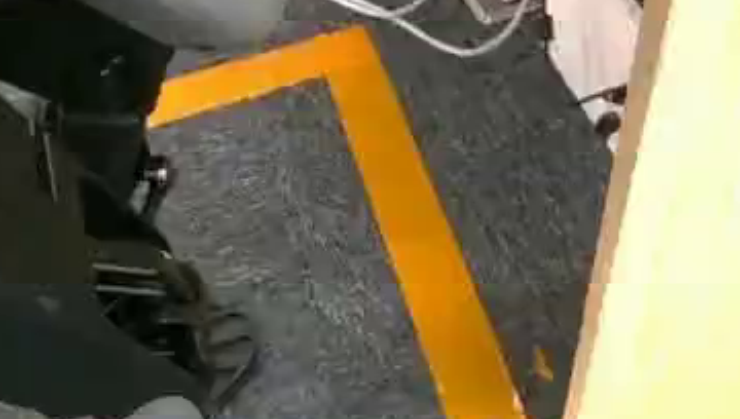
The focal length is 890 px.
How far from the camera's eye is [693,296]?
0.461 meters

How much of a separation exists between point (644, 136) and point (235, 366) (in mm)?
532

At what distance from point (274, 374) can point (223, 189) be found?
219 mm

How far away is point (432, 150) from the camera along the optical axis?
0.944 m

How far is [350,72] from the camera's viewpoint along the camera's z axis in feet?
3.319

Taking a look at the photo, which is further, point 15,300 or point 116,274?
point 116,274

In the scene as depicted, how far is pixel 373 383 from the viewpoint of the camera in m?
0.793

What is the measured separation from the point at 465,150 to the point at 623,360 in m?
0.467

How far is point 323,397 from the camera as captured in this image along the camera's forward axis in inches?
30.90

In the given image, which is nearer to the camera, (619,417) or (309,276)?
(619,417)

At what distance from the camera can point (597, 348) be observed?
1.569 feet

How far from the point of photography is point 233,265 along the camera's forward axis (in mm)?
867

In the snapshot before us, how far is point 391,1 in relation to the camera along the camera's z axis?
3.567ft

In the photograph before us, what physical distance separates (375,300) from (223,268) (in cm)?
15.4

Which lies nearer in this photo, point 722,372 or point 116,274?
point 116,274

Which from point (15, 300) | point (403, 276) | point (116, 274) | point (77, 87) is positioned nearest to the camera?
point (15, 300)

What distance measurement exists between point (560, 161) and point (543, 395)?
26.2cm

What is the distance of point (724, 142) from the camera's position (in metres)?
0.357

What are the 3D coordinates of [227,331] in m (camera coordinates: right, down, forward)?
(-0.133, 0.113, 0.813)

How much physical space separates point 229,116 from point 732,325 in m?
0.618

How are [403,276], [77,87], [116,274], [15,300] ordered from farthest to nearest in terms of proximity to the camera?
[403,276]
[77,87]
[116,274]
[15,300]

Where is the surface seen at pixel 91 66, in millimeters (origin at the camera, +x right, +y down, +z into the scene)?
(-146, -75, 457)

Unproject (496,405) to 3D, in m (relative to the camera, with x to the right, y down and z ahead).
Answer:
(0.107, 0.170, 0.778)
